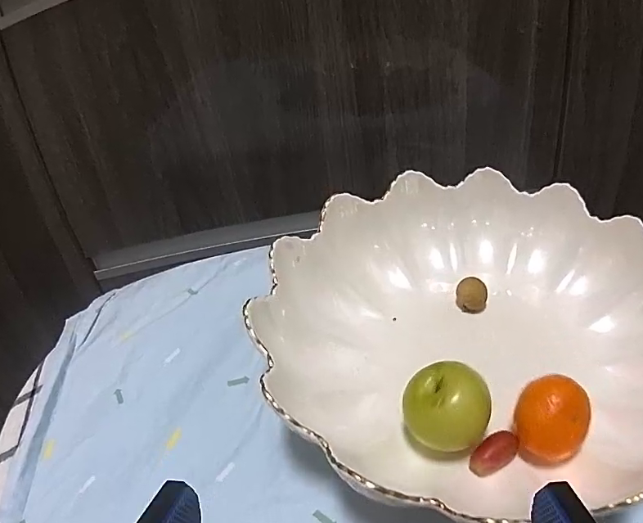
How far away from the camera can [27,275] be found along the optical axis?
592 millimetres

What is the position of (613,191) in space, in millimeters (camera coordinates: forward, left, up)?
(578, -377, 108)

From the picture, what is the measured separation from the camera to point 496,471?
24.1 centimetres

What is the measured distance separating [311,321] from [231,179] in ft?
0.92

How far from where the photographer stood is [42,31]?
1.384 ft

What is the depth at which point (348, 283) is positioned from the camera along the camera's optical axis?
356mm

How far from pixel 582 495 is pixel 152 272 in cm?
53.5

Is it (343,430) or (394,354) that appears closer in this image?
(343,430)

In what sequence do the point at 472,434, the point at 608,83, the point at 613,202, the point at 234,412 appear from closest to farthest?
1. the point at 472,434
2. the point at 234,412
3. the point at 608,83
4. the point at 613,202

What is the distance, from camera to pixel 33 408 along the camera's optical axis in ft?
1.07

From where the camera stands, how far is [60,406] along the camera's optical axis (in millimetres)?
326

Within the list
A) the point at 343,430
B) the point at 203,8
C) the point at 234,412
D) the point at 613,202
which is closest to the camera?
the point at 343,430

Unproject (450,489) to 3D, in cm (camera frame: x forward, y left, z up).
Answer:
(23.4, -6.6, -11.7)

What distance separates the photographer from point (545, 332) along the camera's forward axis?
325mm

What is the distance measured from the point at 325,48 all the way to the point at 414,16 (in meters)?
0.09

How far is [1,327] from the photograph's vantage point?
2.087 ft

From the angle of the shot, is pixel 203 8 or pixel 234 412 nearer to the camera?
pixel 234 412

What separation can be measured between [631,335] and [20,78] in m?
0.61

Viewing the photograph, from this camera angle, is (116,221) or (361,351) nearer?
(361,351)

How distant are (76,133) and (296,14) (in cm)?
26.0

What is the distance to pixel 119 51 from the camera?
45.1 centimetres

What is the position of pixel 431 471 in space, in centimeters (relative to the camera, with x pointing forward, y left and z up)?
(24.6, -5.8, -11.1)

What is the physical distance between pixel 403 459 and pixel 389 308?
126mm
